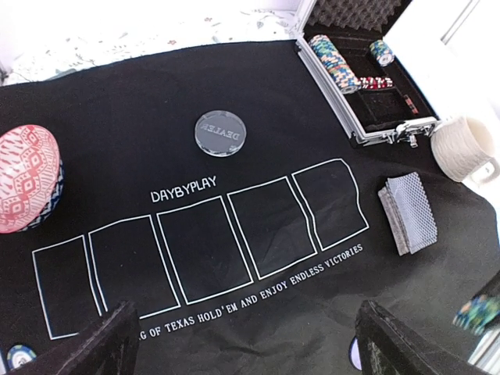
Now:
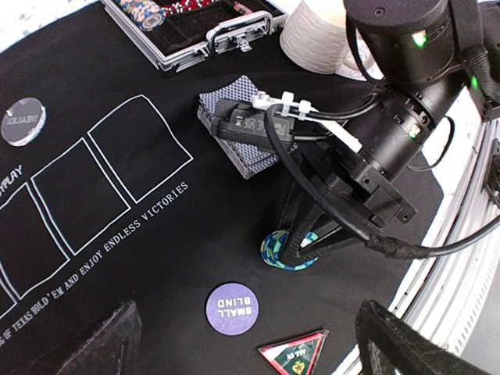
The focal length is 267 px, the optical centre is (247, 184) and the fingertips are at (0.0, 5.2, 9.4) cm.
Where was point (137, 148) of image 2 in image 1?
[334, 205]
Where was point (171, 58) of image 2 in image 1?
[369, 136]
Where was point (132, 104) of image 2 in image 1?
[334, 165]
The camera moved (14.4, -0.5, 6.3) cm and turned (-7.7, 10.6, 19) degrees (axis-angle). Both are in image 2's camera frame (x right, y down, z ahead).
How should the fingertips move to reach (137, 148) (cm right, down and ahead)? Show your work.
Same point in image 1: (334, 205)
Lens distortion: too large to triangulate
Depth by eye ≈ 23.8 cm
Right of the camera ≈ -10.6 cm
Down from the camera ≈ -3.4 cm
Offset = (right, down, depth) - fingertips = (-10.6, -3.4, 23.8) - (0.0, 5.2, 9.4) = (-10.6, -8.6, 14.4) cm
If I closed now, would that point be between the fingertips? no
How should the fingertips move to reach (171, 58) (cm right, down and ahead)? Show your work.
Same point in image 1: (369, 136)
Lens distortion: too large to triangulate
Depth by eye ≈ 25.8 cm
Right of the camera ≈ -8.2 cm
Down from the camera ≈ -13.6 cm
Offset = (right, down, depth) - fingertips = (-8.2, -13.6, 25.8) - (0.0, 5.2, 9.4) = (-8.2, -18.8, 16.4) cm
If I closed now, would that point be between the fingertips? no
